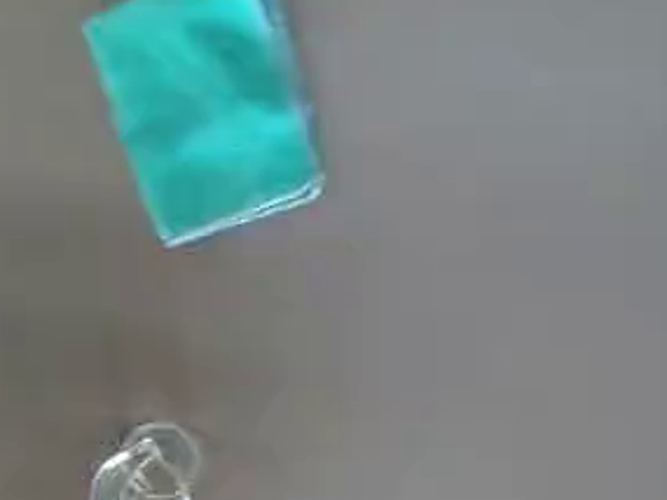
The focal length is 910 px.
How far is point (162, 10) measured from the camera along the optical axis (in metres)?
0.53

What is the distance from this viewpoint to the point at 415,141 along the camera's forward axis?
563 mm

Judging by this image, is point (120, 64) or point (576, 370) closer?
point (120, 64)

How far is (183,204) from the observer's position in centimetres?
55.8

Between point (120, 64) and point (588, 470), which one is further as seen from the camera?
point (588, 470)

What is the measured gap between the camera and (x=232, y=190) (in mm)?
557

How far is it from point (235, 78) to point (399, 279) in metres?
0.16

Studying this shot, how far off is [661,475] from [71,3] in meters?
0.48

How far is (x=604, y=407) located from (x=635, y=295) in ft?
0.24

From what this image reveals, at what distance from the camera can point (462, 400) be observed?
58.5cm

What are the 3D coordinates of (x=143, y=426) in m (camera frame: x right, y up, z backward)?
(-0.125, -0.117, -0.587)

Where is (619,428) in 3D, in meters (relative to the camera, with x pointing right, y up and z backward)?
(0.180, -0.114, -0.588)

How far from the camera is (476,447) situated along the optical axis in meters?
0.59

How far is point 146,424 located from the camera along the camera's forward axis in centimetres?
58.6

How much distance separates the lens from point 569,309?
1.894 feet

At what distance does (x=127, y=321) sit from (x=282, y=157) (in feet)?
0.48

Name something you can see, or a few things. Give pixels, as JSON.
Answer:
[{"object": "clear glass beaker", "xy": [139, 487]}]
